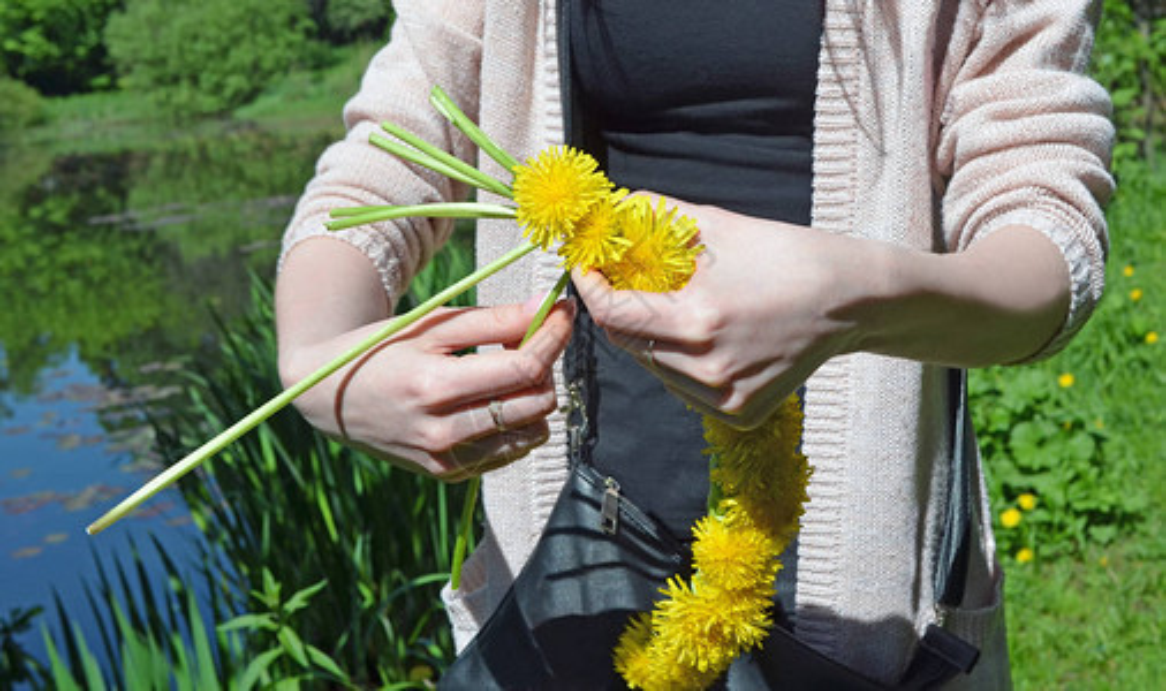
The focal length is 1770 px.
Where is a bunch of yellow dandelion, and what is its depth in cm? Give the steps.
Pixel: (544, 222)
Endpoints: (88, 530), (623, 190)
Apparent size = √((623 - 88)² + (530 - 190)²) = 634 px
Real size ≈ 24.2 cm
Depth = focal length × real size / apparent size = 1770 × 24.2 / 634 = 67.6 cm
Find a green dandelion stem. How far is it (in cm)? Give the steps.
Pixel: (298, 390)
Endpoints: (86, 528), (528, 243)
Apparent size = √((528 - 86)² + (528 - 243)²) = 526 px
Real size ≈ 20.9 cm
Depth = focal length × real size / apparent size = 1770 × 20.9 / 526 = 70.3 cm
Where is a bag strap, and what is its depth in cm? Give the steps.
Pixel: (957, 500)
Endpoints: (950, 604), (964, 371)
Apparent size = √((964 - 950)² + (604 - 371)²) = 233 px
Real size ≈ 11.0 cm
Depth = focal length × real size / apparent size = 1770 × 11.0 / 233 = 83.6 cm
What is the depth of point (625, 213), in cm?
67.7
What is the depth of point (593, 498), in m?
0.833
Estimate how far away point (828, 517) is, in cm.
85.2
